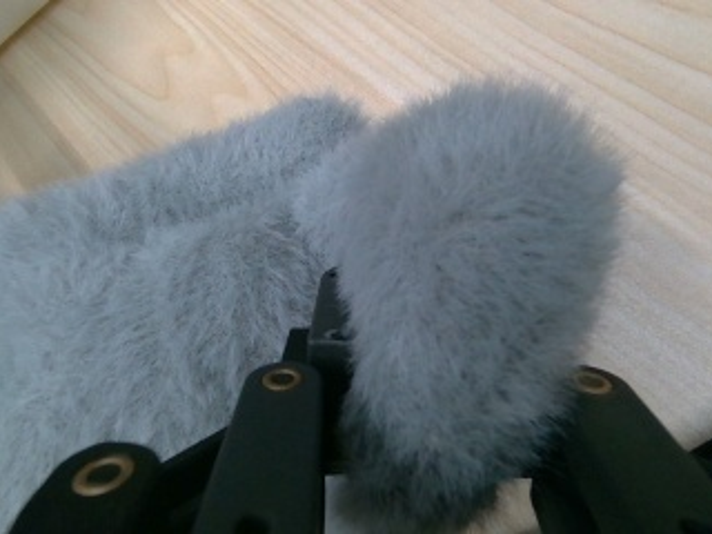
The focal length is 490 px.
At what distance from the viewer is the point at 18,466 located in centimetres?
14.9

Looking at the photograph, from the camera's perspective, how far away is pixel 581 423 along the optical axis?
0.209ft

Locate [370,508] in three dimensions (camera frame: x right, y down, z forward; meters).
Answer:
(0.002, 0.039, 0.078)

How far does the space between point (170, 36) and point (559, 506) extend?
226mm

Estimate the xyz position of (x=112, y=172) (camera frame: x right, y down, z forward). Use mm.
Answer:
(-97, -38, 192)

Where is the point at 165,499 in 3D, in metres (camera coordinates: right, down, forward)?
(-0.025, 0.030, 0.063)

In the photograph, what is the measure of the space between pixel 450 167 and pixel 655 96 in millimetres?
101

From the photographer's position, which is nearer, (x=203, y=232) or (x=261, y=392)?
(x=261, y=392)

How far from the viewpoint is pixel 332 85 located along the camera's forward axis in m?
0.180

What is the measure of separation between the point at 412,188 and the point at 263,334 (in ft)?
0.232

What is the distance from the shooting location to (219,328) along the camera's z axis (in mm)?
146

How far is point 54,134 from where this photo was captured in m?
0.211

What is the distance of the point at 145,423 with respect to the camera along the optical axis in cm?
13.4

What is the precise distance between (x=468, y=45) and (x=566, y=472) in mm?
151

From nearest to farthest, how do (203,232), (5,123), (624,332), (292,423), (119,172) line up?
1. (292,423)
2. (624,332)
3. (203,232)
4. (119,172)
5. (5,123)

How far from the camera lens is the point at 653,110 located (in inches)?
5.70

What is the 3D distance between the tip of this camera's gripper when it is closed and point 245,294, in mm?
58

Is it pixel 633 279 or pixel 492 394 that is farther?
pixel 633 279

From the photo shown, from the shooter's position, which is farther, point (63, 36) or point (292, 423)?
point (63, 36)

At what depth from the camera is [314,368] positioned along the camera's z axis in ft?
0.272

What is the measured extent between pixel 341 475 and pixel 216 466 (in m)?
0.029

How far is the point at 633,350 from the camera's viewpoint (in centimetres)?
12.5

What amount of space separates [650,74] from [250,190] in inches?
5.33

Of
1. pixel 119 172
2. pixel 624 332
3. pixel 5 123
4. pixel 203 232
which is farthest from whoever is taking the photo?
pixel 5 123

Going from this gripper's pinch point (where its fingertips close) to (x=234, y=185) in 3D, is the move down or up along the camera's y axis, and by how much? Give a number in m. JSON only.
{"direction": "up", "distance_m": 0.036}

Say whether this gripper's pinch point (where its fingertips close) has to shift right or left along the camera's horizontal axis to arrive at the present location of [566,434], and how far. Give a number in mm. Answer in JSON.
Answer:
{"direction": "right", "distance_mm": 19}

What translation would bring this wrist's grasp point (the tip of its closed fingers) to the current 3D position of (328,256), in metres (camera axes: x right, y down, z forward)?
(-0.018, -0.009, 0.029)
